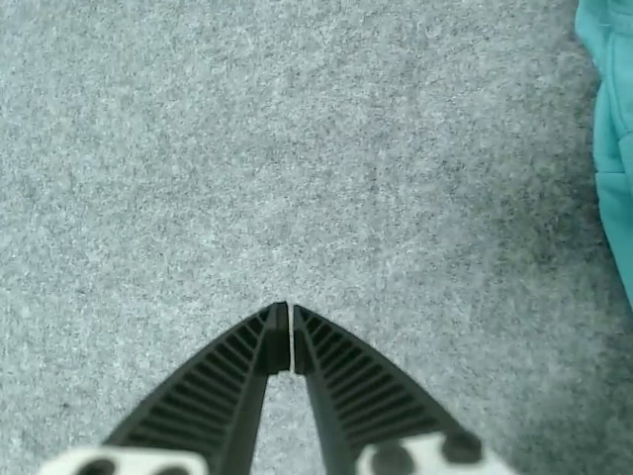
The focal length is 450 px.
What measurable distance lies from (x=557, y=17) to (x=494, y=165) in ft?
0.249

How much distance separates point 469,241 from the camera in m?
0.225

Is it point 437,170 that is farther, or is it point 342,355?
point 437,170

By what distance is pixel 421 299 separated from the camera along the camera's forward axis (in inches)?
9.05

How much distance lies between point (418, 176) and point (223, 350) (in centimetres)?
15.5

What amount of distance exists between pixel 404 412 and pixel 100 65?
0.882 feet

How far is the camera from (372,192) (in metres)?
0.236

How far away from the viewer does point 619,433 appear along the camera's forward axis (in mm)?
210

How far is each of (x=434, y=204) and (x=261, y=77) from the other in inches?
4.61

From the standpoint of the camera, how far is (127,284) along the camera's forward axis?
0.874ft

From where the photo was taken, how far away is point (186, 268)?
10.18 inches

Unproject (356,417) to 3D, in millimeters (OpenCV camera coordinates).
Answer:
(9, 36, 87)

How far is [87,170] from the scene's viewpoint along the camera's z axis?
0.272 metres

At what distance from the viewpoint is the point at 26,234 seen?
281 millimetres

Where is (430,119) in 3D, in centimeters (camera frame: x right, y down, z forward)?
(6.2, -5.8, 22.9)

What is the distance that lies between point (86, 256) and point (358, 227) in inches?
6.48

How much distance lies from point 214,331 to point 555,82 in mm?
217

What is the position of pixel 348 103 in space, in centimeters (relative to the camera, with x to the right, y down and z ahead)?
(2.1, -6.9, 23.9)

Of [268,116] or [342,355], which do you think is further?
[268,116]

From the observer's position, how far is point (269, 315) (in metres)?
0.127
